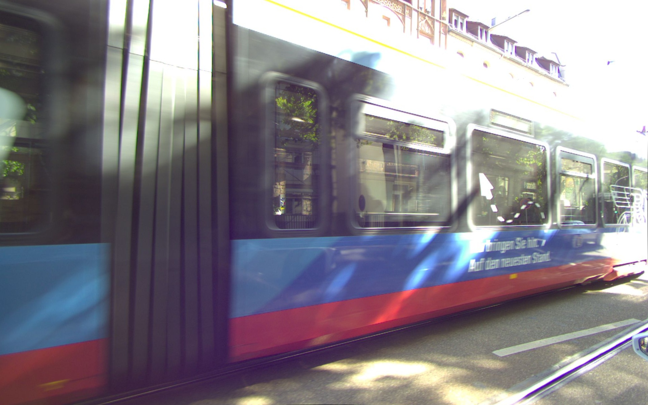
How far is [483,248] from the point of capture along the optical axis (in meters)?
4.21

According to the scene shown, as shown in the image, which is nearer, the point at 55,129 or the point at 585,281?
the point at 55,129

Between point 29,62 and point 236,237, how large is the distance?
5.16 ft

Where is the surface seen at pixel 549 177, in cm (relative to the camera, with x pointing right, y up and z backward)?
(367, 44, -547)

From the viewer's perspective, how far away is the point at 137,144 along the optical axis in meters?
2.15

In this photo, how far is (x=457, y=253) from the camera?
3.91 m

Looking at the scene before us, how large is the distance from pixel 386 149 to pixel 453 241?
1.40m

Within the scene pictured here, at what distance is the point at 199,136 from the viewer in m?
2.40

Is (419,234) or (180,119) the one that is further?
(419,234)

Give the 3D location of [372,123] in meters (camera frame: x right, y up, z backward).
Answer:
(0.45, 0.75, -3.20)

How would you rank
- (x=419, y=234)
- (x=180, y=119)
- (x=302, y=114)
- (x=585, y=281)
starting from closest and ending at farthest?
(x=180, y=119) < (x=302, y=114) < (x=419, y=234) < (x=585, y=281)

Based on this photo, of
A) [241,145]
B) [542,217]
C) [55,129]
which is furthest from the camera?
[542,217]

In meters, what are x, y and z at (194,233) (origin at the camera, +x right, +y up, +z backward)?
(-0.91, -0.19, -2.30)

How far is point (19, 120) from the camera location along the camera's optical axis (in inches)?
70.5

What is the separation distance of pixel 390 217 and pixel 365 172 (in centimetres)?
53

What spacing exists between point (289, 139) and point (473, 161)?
2.65 m

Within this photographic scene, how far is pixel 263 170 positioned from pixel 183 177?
68 centimetres

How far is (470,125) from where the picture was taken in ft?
13.3

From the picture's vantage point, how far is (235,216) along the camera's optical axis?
8.23 feet

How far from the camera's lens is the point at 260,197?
9.06ft

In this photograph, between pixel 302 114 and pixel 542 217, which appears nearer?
pixel 302 114

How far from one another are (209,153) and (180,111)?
0.33 m

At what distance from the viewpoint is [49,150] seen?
202 centimetres
